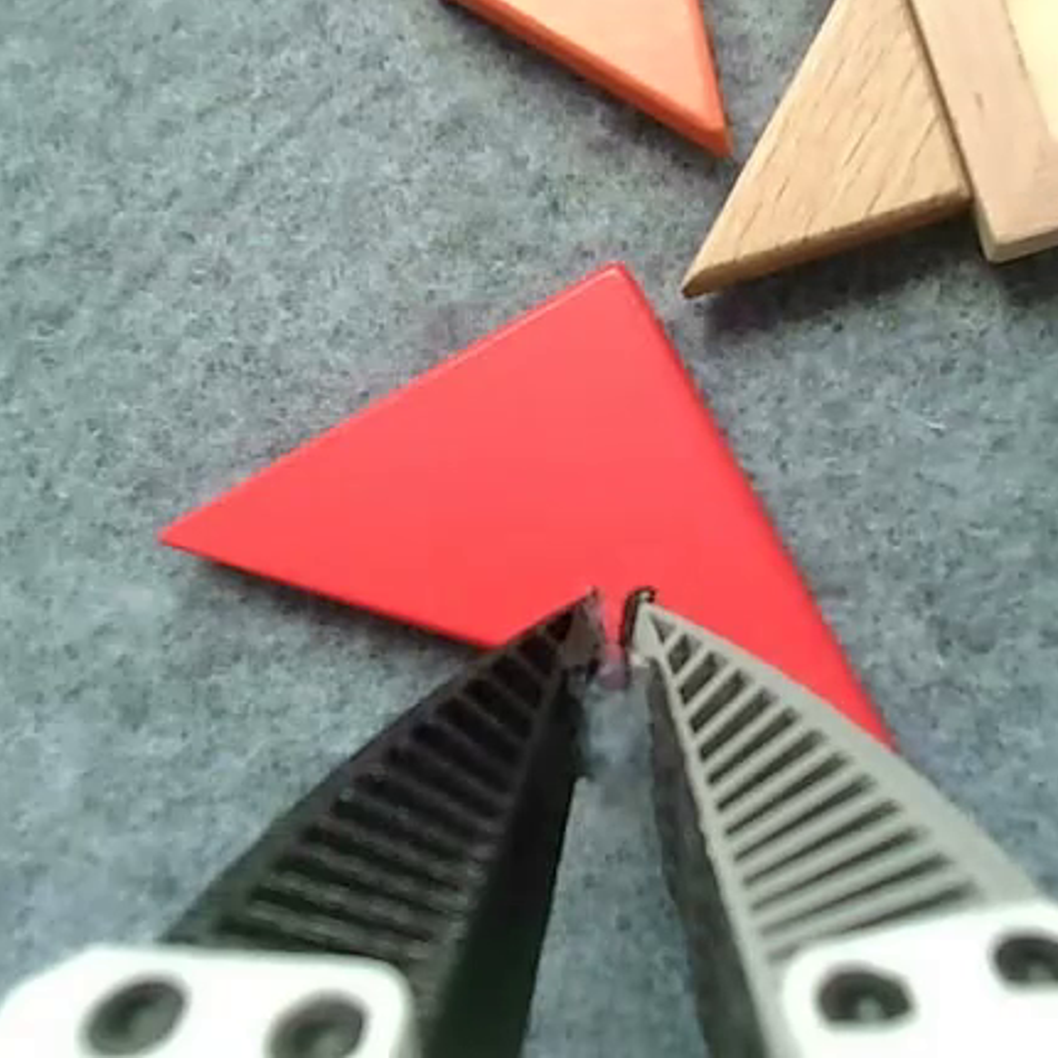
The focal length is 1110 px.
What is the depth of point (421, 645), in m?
0.141
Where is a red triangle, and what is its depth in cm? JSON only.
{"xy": [552, 468], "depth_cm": 13.1}
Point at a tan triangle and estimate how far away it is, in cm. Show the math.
Position in the image: (852, 166)
Edge pixels: (778, 109), (960, 208)
Apparent span = sqrt((960 - 778)^2 + (208 - 109)^2) = 207 px
Actual span: about 2.4 cm
Distance = focal length * actual span / apparent span = 1110 * 2.4 / 207 = 12.9 cm
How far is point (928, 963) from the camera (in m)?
0.071
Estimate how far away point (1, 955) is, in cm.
14.7
